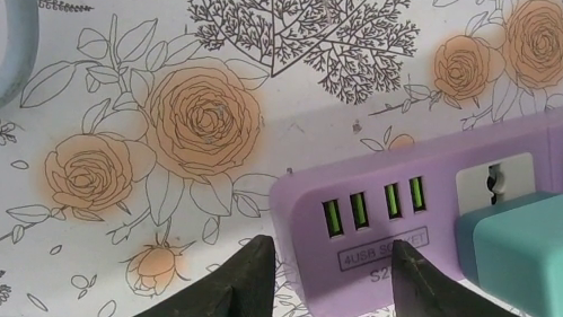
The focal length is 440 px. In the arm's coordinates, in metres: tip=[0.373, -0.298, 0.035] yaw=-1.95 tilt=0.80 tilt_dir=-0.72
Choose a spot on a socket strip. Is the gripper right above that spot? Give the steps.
Socket strip: at (340, 213)
Going straight down, the gripper lands at: (331, 247)
Gap right in the image ≈ 0.002 m
Gap up in the image ≈ 0.012 m
Image right, in the arm's axes = (cos(yaw), sin(yaw)) = (cos(-1.95), sin(-1.95)) = (-0.370, -0.929)
Image up, in the arm's axes = (-sin(yaw), cos(yaw)) = (0.929, -0.370)
Move = gap right · image right + gap up · image up = 0.002 · (-0.370, -0.929) + 0.012 · (0.929, -0.370) = (0.010, -0.006) m
Goal = tip + move = (0.373, -0.298) + (0.010, -0.006) = (0.383, -0.304) m
Distance to move = √(0.010² + (-0.006)²) = 0.012 m
Lined up (within 0.02 m)? 0.012 < 0.02, so yes
